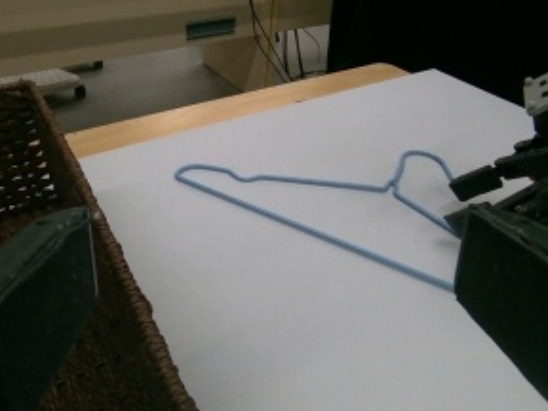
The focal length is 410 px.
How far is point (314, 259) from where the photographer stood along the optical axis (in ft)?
1.150

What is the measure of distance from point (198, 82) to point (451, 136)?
64.42 inches

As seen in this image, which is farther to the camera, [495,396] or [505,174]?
[505,174]

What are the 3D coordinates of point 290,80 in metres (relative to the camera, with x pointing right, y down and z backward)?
(0.071, -0.589, -1.957)

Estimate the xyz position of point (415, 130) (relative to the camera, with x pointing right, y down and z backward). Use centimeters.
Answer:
(17.8, -9.6, -54.4)

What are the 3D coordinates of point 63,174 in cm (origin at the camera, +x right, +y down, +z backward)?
(-14.0, -2.1, -26.1)

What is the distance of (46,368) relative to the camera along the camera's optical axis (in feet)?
0.231

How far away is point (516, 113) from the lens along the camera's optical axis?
60.5cm

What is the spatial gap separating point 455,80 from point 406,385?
1.811ft

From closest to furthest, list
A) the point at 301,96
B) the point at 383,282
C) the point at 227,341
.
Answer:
the point at 227,341 → the point at 383,282 → the point at 301,96

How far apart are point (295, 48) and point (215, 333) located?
1907 mm

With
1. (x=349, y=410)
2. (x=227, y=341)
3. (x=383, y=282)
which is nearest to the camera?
(x=349, y=410)

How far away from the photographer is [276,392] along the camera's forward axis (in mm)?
259

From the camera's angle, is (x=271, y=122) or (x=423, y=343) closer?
(x=423, y=343)

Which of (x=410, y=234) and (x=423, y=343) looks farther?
(x=410, y=234)

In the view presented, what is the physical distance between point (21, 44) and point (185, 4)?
0.568 meters

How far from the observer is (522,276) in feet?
0.265

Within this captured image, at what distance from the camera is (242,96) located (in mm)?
618

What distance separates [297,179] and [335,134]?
117mm

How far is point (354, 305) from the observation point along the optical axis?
0.319m

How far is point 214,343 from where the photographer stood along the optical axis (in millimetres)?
280

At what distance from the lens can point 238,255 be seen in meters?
0.345

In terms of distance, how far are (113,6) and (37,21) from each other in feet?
0.799
